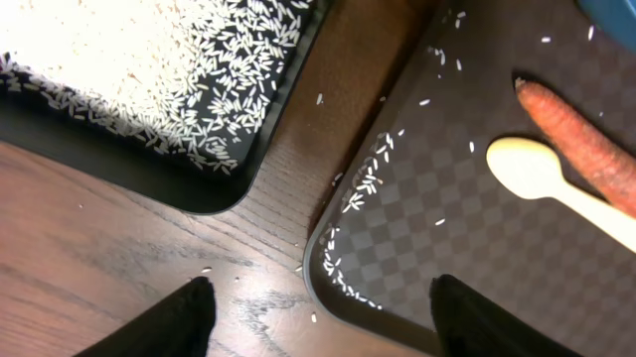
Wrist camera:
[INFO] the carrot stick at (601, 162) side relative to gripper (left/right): Right.
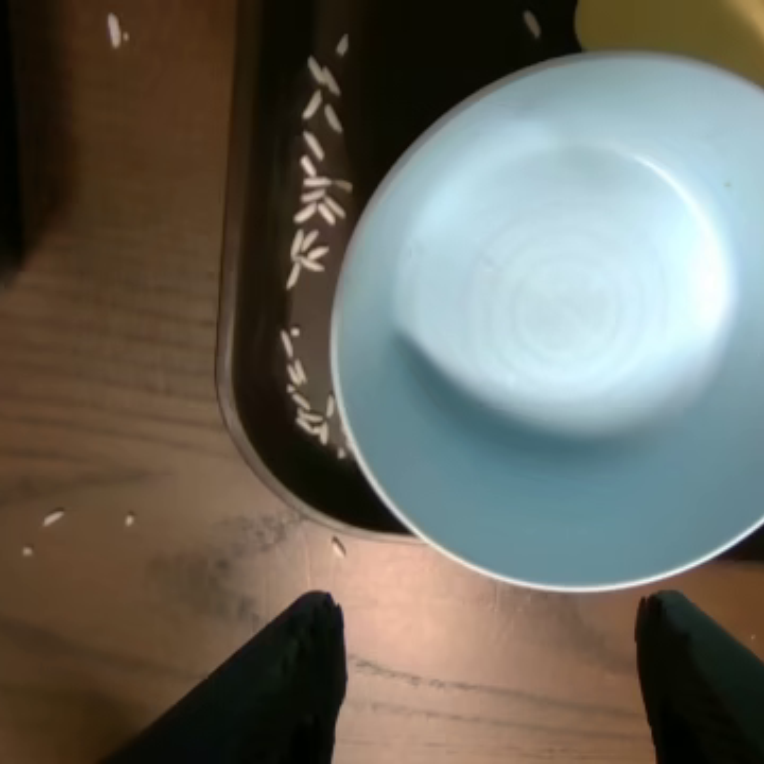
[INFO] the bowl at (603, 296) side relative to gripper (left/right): Right.
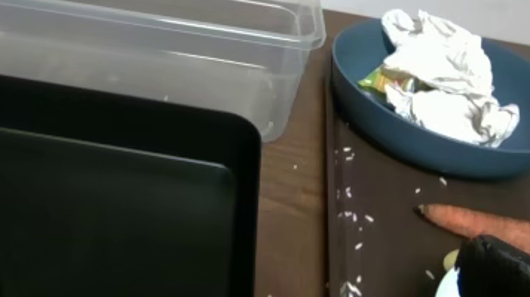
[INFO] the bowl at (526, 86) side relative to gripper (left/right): Right.
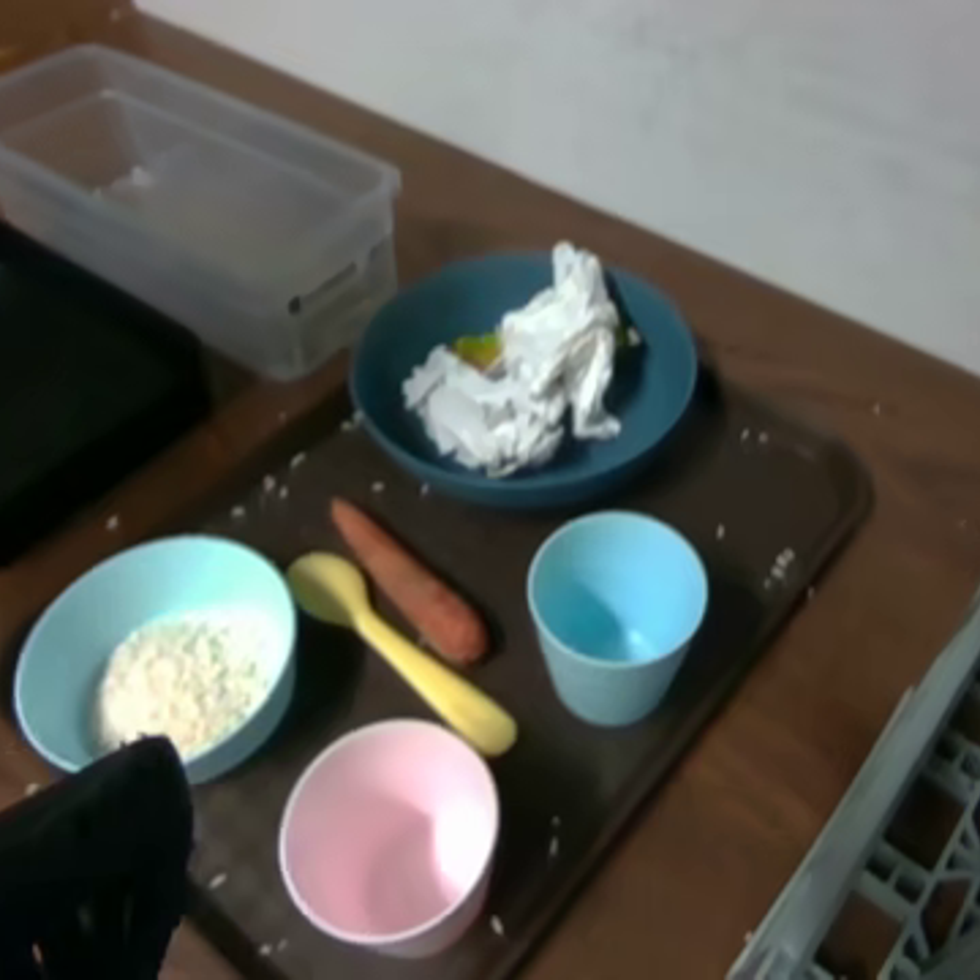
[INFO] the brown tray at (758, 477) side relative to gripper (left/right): Right.
